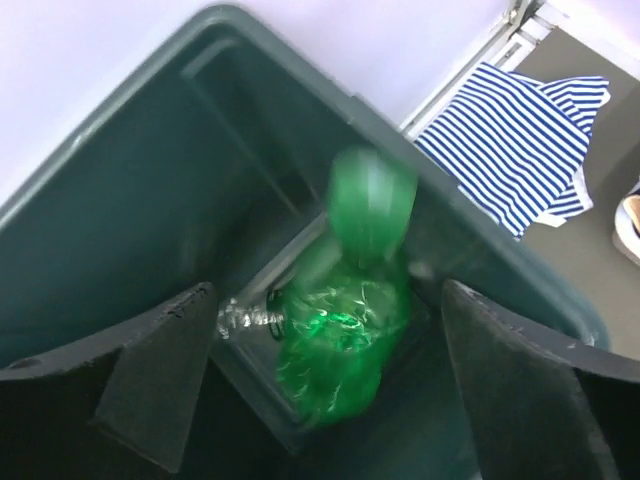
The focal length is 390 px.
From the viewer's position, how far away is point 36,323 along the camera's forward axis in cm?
29.1

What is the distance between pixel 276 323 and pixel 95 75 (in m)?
0.378

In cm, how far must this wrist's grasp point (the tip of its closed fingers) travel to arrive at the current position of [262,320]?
39.6

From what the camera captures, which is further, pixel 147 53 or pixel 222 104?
pixel 222 104

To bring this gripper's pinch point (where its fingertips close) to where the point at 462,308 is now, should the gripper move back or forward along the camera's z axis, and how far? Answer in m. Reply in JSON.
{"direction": "back", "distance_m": 0.025}

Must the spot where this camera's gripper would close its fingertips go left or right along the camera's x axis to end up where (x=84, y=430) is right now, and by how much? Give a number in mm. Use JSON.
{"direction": "left", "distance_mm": 46}

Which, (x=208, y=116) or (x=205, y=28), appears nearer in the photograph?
(x=205, y=28)

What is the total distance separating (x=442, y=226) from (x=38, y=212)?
227 millimetres

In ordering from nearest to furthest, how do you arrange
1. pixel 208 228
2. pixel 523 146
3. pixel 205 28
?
pixel 205 28 → pixel 208 228 → pixel 523 146

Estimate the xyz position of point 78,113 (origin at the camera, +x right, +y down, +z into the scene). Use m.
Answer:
(-0.137, -0.071, 0.215)

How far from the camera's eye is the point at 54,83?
194 mm

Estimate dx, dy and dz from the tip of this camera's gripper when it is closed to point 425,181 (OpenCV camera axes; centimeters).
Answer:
(4.5, -4.7, 3.1)

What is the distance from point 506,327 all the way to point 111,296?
1.088ft

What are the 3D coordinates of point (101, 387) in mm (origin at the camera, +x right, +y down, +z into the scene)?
(-44, 29, 77)

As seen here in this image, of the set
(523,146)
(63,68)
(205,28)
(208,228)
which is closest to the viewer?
(63,68)

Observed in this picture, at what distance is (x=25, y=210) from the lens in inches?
8.51

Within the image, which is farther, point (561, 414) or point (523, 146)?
point (523, 146)

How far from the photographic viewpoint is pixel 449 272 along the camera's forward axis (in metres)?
0.256

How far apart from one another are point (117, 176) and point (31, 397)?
21.5 centimetres

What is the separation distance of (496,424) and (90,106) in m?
0.244

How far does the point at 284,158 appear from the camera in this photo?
0.363 m

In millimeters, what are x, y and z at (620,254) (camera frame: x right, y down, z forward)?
(357, 17, 466)

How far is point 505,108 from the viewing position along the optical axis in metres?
0.507

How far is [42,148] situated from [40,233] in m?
0.053

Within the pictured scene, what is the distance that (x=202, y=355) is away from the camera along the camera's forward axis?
0.437 feet

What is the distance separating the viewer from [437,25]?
17.24 inches

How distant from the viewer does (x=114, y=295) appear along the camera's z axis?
0.338m
